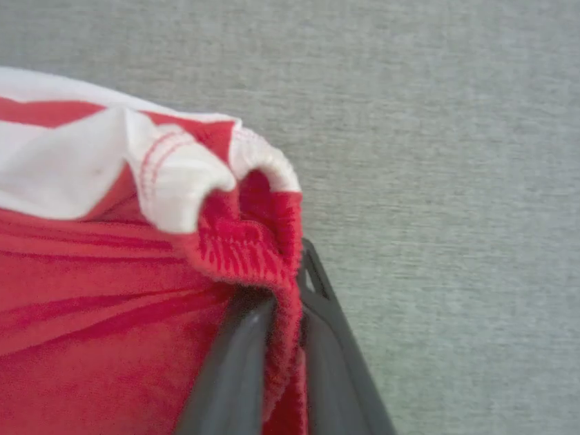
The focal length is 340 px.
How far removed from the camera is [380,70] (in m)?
0.106

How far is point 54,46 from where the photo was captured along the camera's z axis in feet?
0.321

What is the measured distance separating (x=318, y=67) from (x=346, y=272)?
63 mm

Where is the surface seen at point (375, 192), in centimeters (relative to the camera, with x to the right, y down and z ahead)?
(2.6, -0.8, 10.5)

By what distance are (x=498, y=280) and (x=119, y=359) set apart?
11.6 cm

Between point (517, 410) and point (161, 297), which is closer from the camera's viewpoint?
point (161, 297)

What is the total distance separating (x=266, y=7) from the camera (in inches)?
4.08

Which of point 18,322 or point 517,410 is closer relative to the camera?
point 18,322

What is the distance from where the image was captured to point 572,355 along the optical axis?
115 mm

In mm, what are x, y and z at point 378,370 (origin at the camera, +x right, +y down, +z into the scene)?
(27, 47, 106)

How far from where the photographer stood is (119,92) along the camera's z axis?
0.099m

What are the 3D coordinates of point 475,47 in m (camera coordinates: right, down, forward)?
(0.059, -0.054, 0.110)

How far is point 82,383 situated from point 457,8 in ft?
0.526

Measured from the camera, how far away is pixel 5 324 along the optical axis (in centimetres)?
8.8

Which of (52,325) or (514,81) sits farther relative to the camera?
(514,81)

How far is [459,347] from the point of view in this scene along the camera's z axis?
10.9 centimetres

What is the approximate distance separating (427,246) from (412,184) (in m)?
0.020

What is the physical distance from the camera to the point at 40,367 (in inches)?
3.54

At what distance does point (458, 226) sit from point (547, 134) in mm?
43

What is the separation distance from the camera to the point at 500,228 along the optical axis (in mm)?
110

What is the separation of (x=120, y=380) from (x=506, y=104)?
143 millimetres
